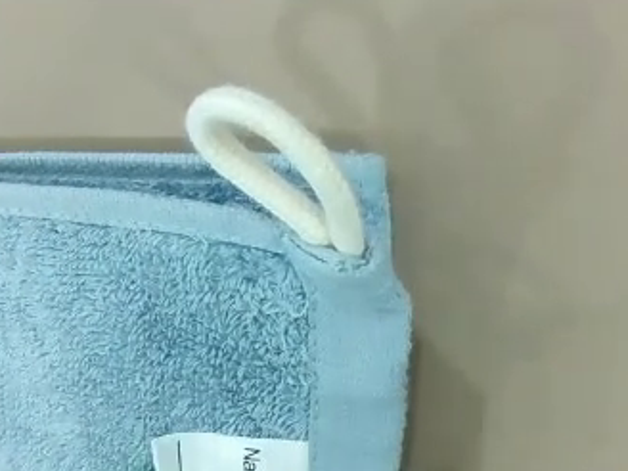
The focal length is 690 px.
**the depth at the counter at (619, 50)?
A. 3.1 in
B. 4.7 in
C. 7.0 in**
B.

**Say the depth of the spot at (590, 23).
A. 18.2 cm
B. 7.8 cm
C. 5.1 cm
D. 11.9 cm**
D.

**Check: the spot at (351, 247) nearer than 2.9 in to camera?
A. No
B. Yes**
A.

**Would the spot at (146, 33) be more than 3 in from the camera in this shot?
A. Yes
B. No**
A.

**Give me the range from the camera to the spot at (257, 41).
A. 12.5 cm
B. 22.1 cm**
A.

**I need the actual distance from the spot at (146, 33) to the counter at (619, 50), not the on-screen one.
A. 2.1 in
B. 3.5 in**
B.

